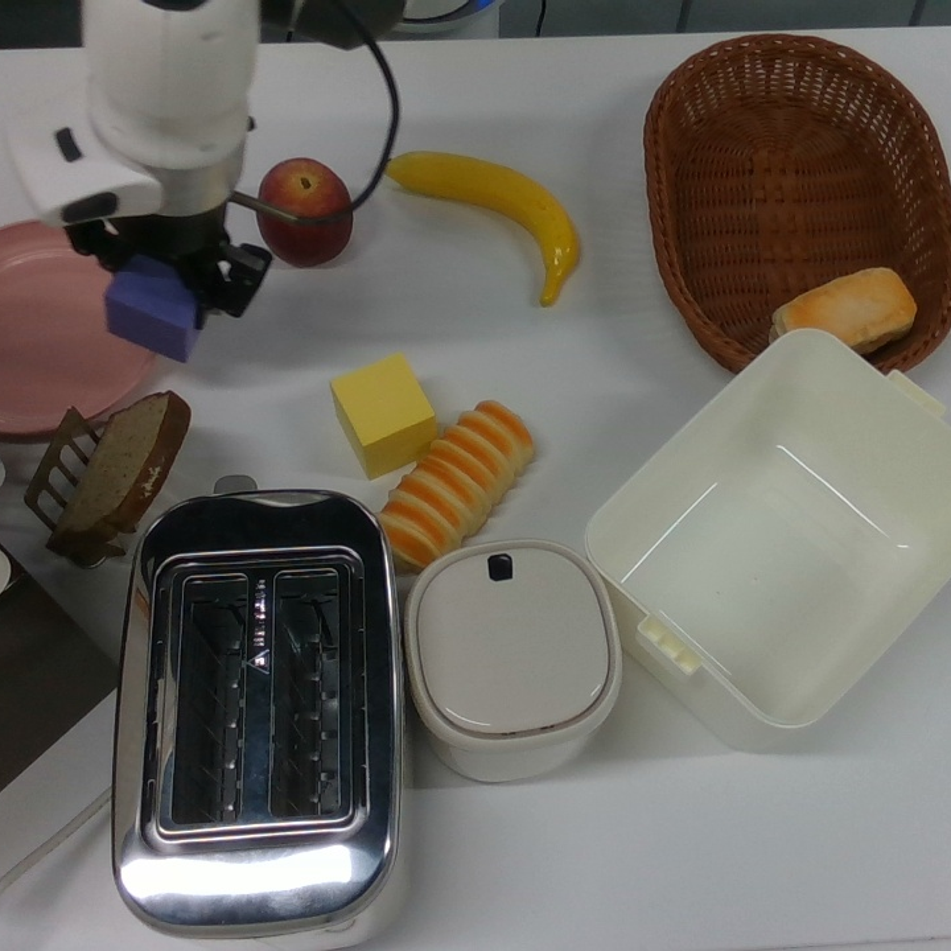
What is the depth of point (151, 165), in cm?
64.2
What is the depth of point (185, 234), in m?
0.72
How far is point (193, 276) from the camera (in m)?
0.79
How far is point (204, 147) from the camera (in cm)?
63.8
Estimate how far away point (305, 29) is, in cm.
66.6
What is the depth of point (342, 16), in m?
0.65
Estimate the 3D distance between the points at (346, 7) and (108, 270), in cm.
29.2
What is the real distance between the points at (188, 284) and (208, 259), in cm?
3.2
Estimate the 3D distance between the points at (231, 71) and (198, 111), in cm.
2.8
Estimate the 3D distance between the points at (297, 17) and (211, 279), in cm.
22.7
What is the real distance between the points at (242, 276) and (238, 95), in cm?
17.8
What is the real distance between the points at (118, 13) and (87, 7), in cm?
2.8
